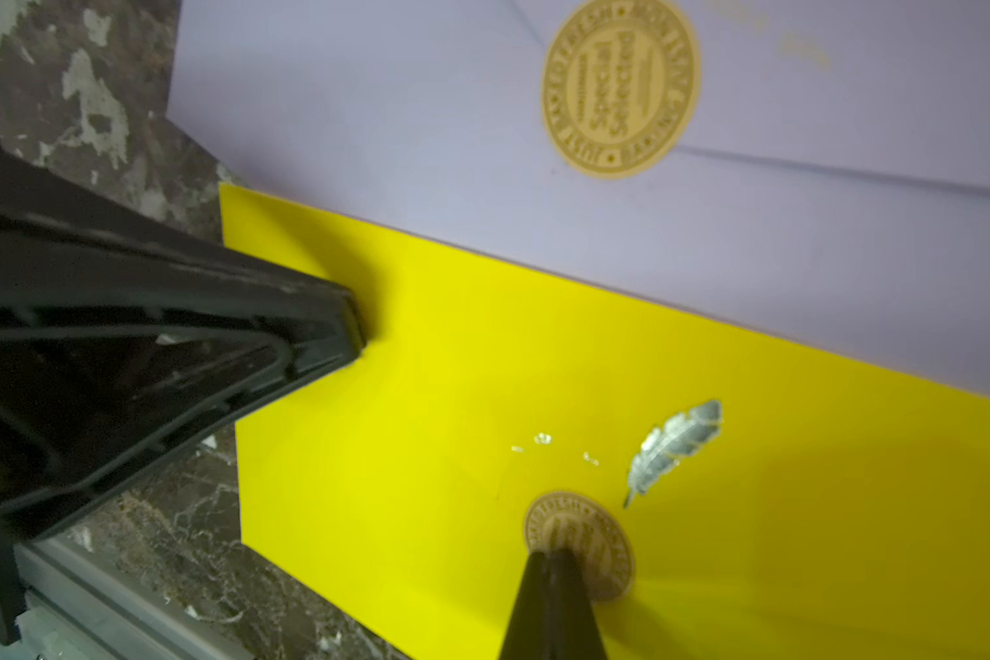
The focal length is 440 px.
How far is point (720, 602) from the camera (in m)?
0.079
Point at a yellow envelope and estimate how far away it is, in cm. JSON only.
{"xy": [910, 547], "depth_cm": 6.5}
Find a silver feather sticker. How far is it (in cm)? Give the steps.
Position in the image: (693, 428)
Edges: (627, 479), (720, 403)
Size in pixels = √((720 - 627)² + (479 - 403)²) = 120 px
Actual size ≈ 2.2 cm
Depth = focal length × actual size / size in pixels = 440 × 2.2 / 120 = 8.1 cm
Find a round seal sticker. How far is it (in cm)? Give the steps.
Position in the image: (620, 87)
Edges: (543, 73), (697, 92)
Size in pixels = √((697 - 543)² + (92 - 73)²) = 155 px
Actual size ≈ 2.5 cm
Depth = focal length × actual size / size in pixels = 440 × 2.5 / 155 = 7.1 cm
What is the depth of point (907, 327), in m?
0.061
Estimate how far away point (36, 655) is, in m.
0.243
